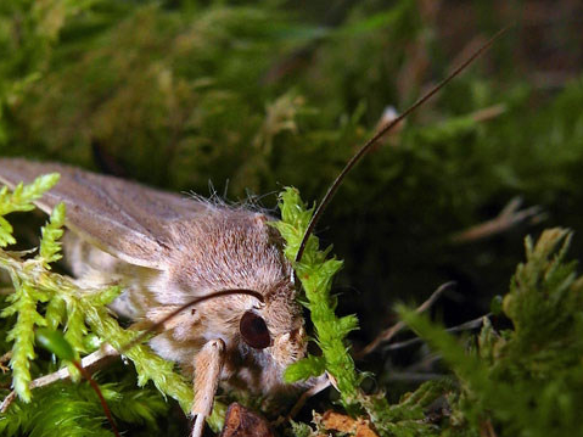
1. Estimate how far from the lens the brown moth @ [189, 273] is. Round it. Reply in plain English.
The brown moth @ [189, 273] sits 4cm from the camera.
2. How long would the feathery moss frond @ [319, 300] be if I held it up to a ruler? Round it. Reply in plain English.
At its longest, the feathery moss frond @ [319, 300] measures roughly 1cm.
